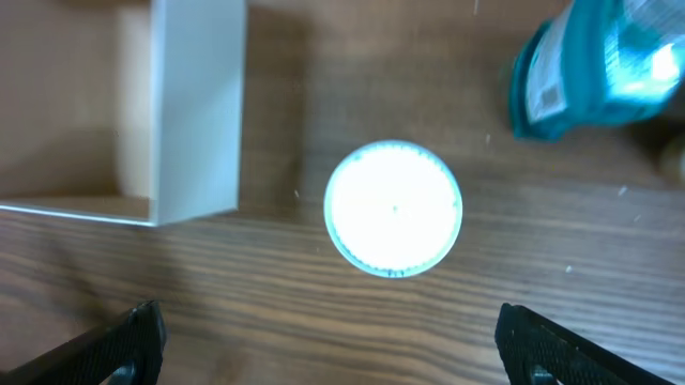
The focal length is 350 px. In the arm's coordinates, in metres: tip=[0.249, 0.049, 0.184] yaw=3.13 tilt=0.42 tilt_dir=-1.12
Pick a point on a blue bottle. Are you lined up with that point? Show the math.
Blue bottle: at (599, 70)
Spot straight below the gripper: (387, 222)
Offset right in the image ≈ 0.092 m
Offset up in the image ≈ 0.082 m
Image right, in the arm's axes = (cos(yaw), sin(yaw)) = (cos(3.13), sin(3.13)) = (-1.000, 0.012)
Image up, in the arm's axes = (-sin(yaw), cos(yaw)) = (-0.012, -1.000)
Move = offset right × image right + offset up × image up = 0.092 × (-1.000, 0.012) + 0.082 × (-0.012, -1.000) = (-0.093, -0.081) m
New position = tip + move = (0.249, 0.049) + (-0.093, -0.081) = (0.156, -0.032) m
Distance to move = √((-0.093)² + (-0.081)²) = 0.123 m
Lined up (within 0.02 m)? 0.123 ≥ 0.02, so no
